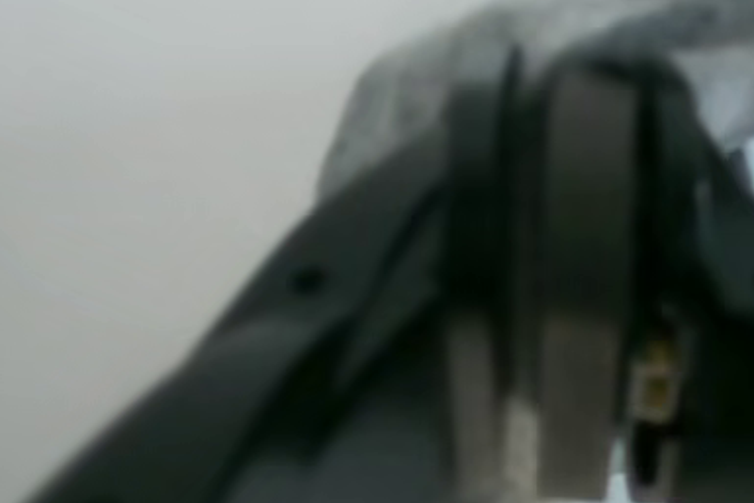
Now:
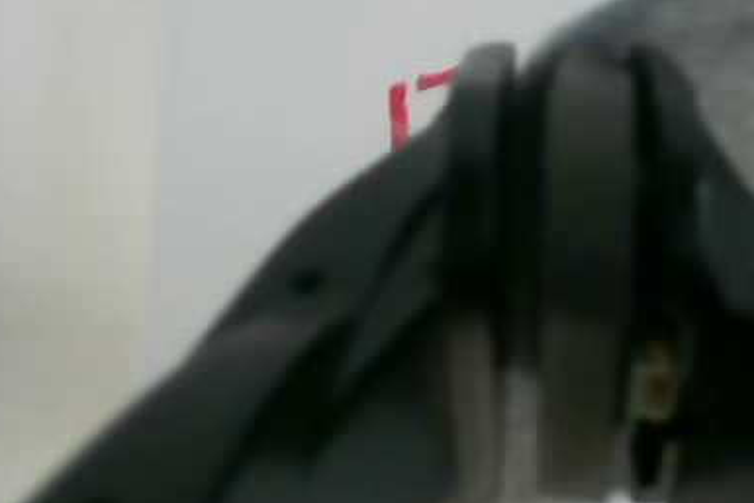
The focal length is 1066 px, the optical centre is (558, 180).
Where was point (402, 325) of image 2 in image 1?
on the gripper
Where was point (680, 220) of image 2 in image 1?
on the gripper
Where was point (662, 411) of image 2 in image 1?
on the gripper
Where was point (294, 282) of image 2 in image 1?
on the gripper
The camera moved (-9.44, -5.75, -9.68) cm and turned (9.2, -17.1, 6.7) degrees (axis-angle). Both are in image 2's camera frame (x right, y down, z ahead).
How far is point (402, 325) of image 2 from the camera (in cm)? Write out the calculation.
Match in image 1: it moves with the camera, so can't triangulate
Estimated depth ≈ 8.6 cm
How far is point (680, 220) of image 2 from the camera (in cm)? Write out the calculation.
Match in image 1: it moves with the camera, so can't triangulate
Estimated depth ≈ 9.5 cm
